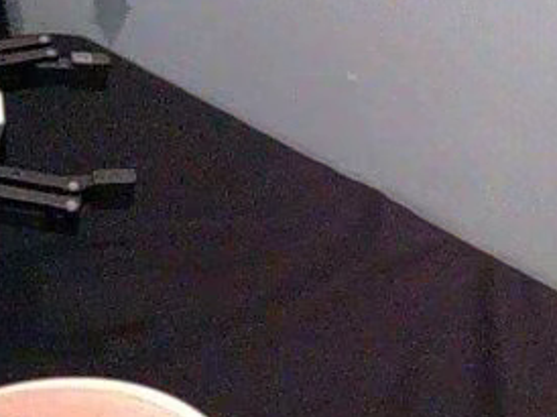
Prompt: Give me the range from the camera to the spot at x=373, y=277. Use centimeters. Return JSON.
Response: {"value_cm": 48.9}

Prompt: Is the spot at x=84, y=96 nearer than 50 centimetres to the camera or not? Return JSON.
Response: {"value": false}

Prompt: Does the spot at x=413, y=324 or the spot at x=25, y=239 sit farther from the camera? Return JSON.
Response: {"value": "spot at x=25, y=239"}

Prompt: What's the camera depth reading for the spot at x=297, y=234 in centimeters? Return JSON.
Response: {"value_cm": 53.1}

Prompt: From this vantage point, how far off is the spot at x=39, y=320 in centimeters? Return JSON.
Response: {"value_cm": 44.9}

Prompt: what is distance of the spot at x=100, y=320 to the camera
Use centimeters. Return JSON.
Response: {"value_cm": 45.1}

